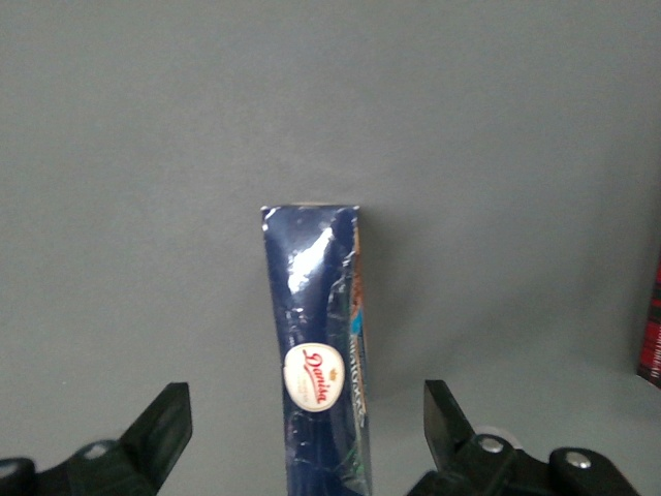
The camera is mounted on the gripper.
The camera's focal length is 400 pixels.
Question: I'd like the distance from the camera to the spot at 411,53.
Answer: 0.271 m.

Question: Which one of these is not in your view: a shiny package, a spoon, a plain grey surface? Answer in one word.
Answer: Spoon

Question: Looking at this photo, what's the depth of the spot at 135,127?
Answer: 0.294 m.

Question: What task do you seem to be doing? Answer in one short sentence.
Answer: I seem to be lining up to grasp the dark blue Danisa box.

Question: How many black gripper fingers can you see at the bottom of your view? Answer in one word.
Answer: Two

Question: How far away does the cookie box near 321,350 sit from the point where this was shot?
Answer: 0.182 m.

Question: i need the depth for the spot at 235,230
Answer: 0.292 m.

